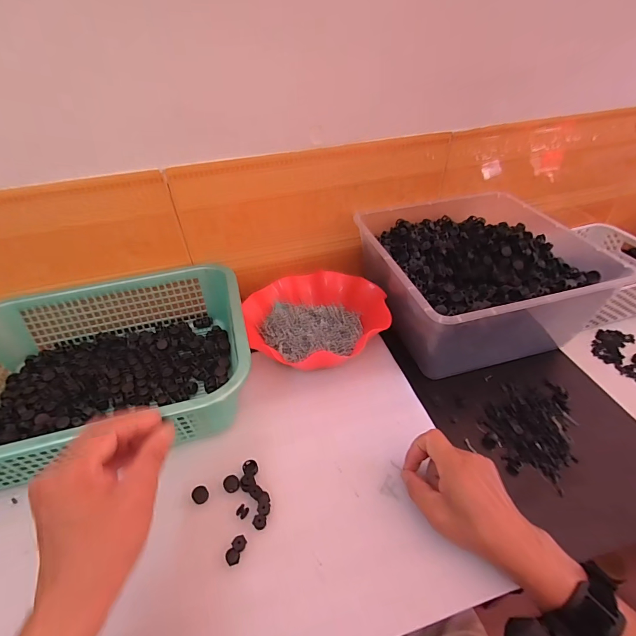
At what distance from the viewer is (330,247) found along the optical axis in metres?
0.661

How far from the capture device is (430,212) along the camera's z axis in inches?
26.46

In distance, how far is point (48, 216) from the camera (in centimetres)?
52.0

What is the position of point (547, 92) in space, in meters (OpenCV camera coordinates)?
(0.669, -0.656, 1.061)

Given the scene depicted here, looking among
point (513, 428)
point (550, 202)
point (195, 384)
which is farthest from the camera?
point (550, 202)

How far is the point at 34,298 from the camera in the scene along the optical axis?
557 mm

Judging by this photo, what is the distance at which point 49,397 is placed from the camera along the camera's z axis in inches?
19.99

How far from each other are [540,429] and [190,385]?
460 millimetres

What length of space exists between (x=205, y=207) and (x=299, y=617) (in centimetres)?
52.8

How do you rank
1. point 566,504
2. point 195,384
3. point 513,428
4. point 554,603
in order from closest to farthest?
point 554,603 < point 566,504 < point 513,428 < point 195,384

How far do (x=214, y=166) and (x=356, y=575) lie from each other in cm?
53.9

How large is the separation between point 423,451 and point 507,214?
0.503 metres

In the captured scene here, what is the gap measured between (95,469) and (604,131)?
1.084 metres

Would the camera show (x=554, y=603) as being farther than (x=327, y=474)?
No

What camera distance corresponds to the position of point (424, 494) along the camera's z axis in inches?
14.46

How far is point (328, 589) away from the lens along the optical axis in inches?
13.50

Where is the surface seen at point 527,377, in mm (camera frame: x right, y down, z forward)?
(297, 84, 517)

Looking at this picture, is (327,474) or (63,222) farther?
(63,222)

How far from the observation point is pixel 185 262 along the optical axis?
0.611 meters

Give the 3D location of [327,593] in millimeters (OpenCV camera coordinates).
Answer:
(9, 257, 341)

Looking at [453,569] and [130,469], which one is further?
[453,569]

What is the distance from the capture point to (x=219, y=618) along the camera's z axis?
1.063ft

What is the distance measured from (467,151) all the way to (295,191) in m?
0.306
